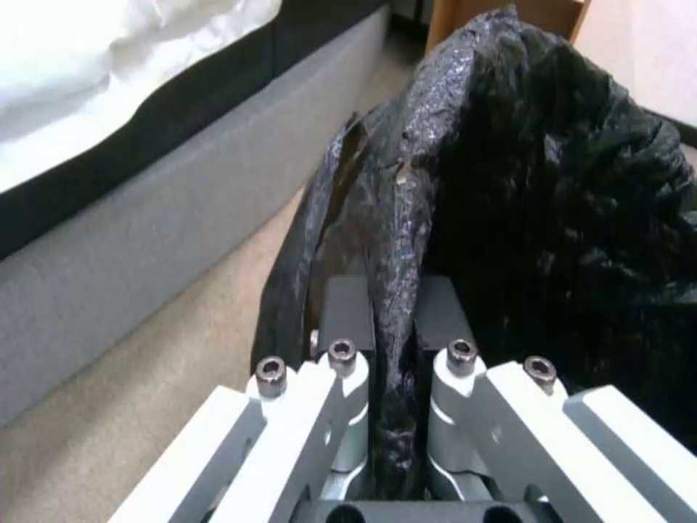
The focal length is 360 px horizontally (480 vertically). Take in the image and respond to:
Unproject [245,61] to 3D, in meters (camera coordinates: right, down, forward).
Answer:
(-0.157, -0.228, 0.525)

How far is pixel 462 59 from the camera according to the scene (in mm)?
122

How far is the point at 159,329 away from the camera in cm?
53.0

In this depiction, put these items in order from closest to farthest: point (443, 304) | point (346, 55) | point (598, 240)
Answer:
point (443, 304)
point (598, 240)
point (346, 55)

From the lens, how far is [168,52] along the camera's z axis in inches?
14.45

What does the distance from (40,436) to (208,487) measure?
0.514 m

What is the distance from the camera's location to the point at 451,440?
93mm

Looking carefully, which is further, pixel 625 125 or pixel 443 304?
pixel 625 125

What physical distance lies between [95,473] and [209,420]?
1.504 feet

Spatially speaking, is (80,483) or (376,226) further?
(80,483)

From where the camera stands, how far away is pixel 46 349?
417mm

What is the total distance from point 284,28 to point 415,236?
0.567 meters

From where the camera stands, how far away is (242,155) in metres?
0.575

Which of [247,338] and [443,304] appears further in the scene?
[247,338]

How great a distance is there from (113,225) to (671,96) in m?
1.568

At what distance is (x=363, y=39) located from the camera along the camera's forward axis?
2.927 ft

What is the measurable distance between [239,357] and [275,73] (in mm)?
360

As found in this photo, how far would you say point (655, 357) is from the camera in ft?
0.643

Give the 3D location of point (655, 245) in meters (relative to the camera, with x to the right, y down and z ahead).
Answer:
(0.159, -0.008, 0.184)

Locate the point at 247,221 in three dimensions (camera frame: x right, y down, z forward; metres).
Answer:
(-0.188, -0.061, 0.642)

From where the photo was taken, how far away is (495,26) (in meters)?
0.136

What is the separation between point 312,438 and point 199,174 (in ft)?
1.633

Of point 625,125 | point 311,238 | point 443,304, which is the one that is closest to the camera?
point 443,304
